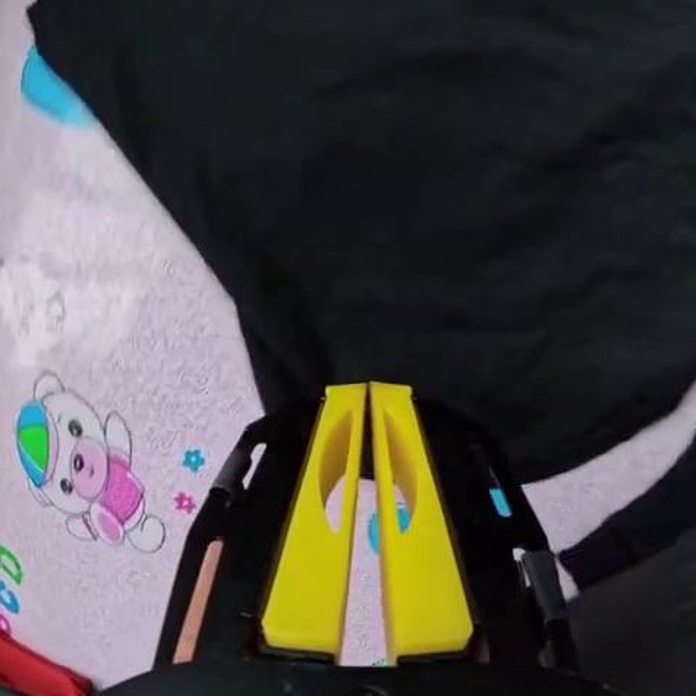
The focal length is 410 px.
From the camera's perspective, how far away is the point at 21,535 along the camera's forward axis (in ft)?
0.881

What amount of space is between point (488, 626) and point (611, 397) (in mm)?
197

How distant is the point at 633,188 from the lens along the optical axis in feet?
0.624

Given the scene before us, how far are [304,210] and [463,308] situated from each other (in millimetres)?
96

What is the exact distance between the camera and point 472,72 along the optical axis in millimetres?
190

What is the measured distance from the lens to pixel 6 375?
245 millimetres

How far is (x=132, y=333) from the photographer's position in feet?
0.756

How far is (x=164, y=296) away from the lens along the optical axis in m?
0.225

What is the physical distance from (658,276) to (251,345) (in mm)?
231

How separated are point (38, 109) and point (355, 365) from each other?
284 millimetres

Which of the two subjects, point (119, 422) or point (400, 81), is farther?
point (119, 422)

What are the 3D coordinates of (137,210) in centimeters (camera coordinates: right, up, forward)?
(-12.3, 8.3, 22.0)

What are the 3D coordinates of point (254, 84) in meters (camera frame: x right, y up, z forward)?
(-0.051, 0.146, 0.202)

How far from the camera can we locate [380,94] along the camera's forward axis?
19.7 centimetres

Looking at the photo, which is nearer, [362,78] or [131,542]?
[362,78]

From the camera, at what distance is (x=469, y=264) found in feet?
0.675

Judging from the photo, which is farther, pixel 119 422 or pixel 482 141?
pixel 119 422

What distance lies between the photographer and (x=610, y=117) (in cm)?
18.5

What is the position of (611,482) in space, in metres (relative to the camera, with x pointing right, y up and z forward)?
(0.163, -0.079, 0.215)

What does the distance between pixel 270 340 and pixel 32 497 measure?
0.246m

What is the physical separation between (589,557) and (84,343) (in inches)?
13.93
